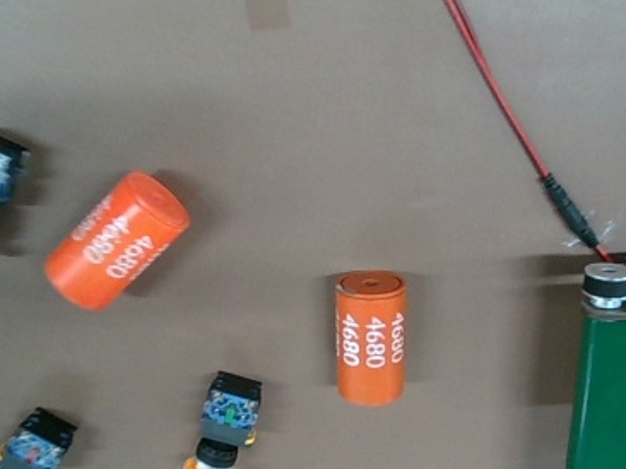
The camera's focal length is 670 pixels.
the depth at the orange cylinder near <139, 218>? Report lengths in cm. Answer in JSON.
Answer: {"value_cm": 38.5}
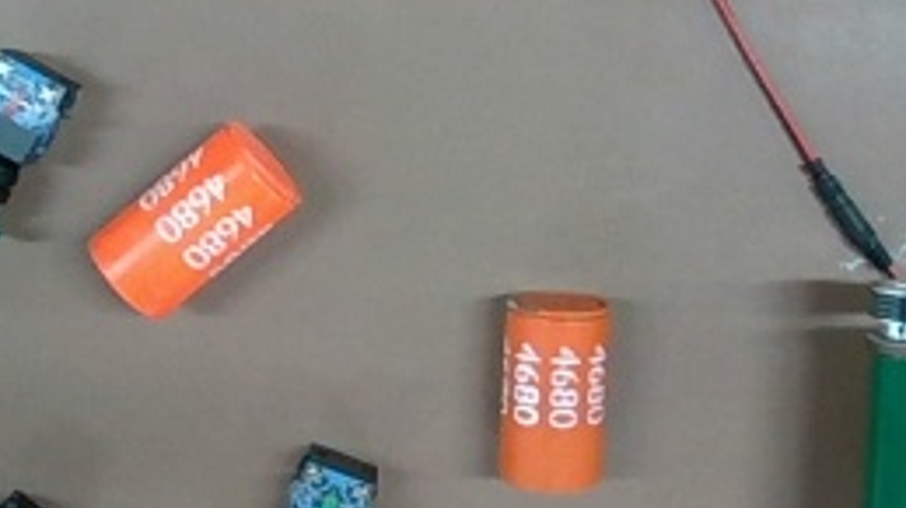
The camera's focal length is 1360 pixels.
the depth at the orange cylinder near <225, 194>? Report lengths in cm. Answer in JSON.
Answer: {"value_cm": 56.1}
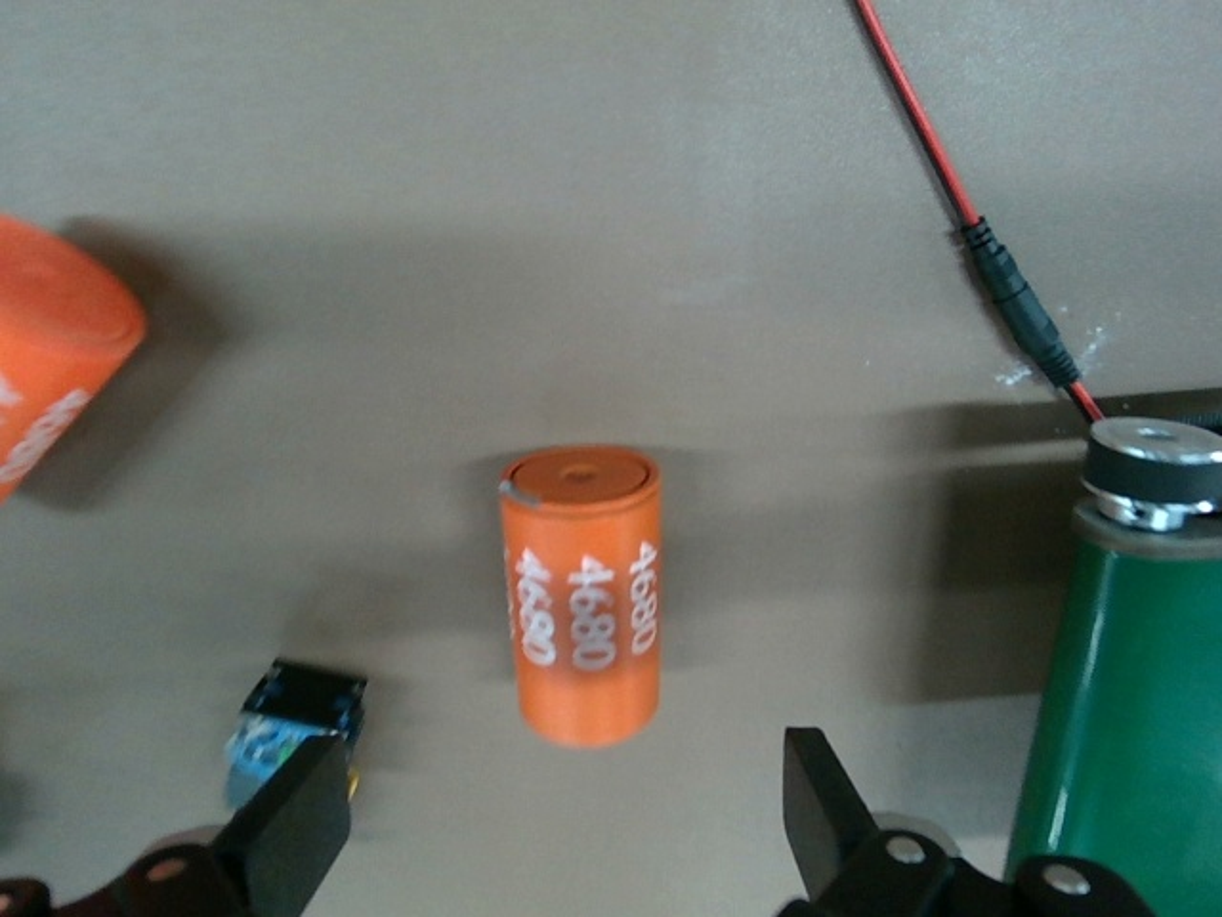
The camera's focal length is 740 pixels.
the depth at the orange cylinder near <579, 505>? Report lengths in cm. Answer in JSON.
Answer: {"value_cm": 19.2}
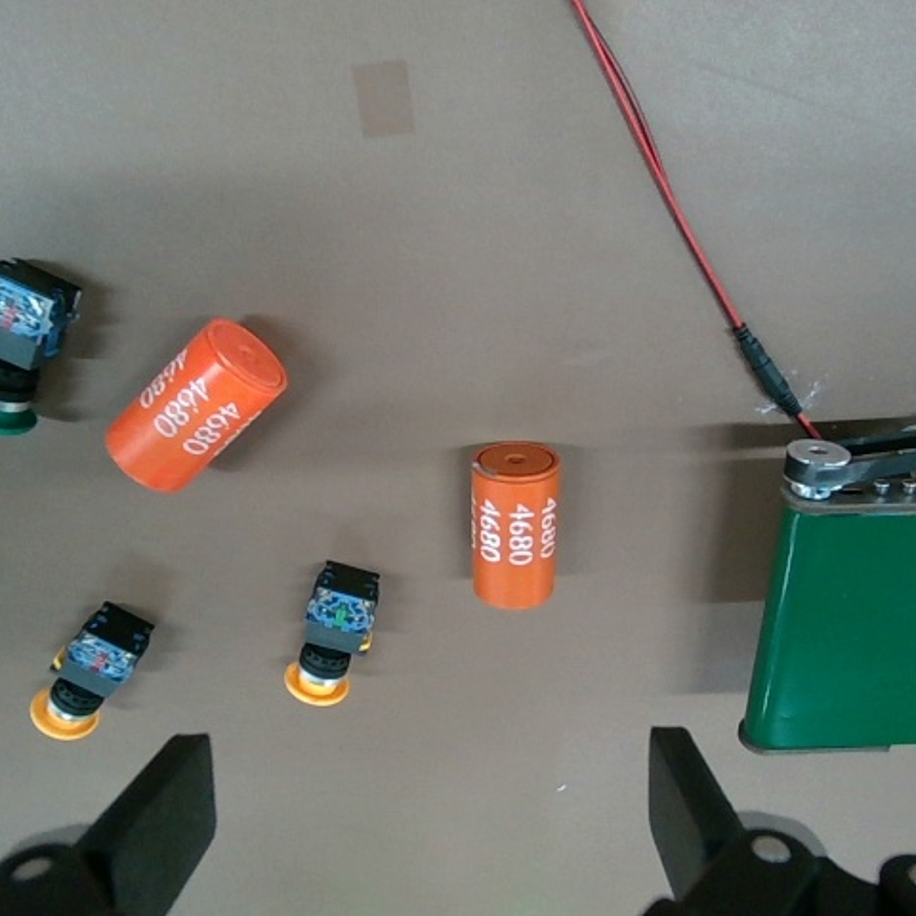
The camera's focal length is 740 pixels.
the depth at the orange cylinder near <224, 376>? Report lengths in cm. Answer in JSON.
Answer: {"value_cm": 33.6}
